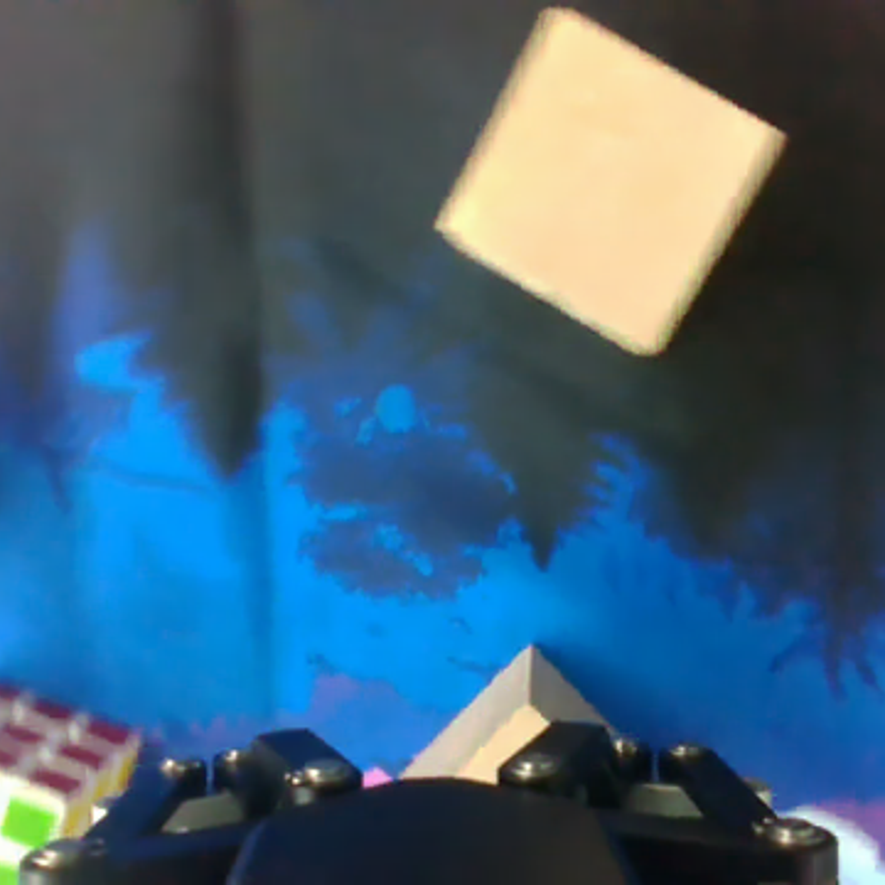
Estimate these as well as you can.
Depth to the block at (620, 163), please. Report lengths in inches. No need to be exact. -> The camera is 10 inches from the block at (620, 163).
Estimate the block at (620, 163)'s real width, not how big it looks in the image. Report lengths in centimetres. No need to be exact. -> I'd estimate 6 centimetres.
